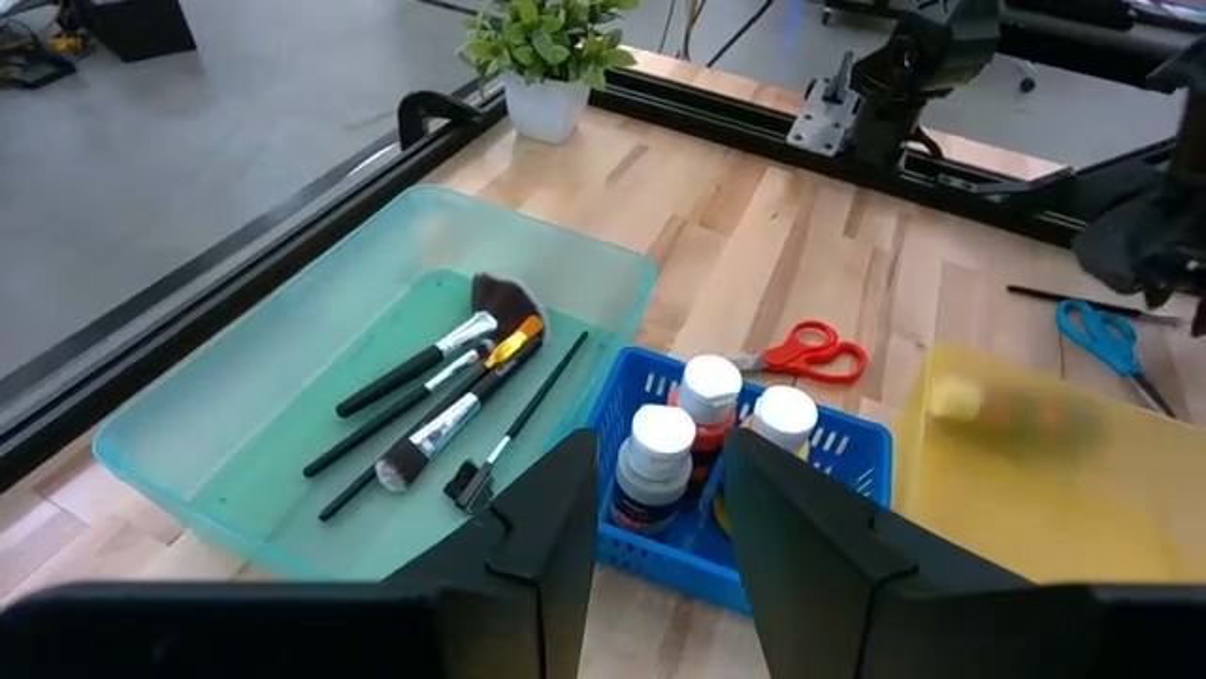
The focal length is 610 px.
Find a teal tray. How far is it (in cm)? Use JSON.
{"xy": [211, 442], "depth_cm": 33.0}
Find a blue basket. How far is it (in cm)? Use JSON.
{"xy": [684, 559], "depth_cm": 26.6}
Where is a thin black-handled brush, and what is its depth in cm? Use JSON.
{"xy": [472, 487], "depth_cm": 33.4}
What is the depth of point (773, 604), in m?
0.083
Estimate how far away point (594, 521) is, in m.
0.094
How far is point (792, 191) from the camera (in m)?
0.593
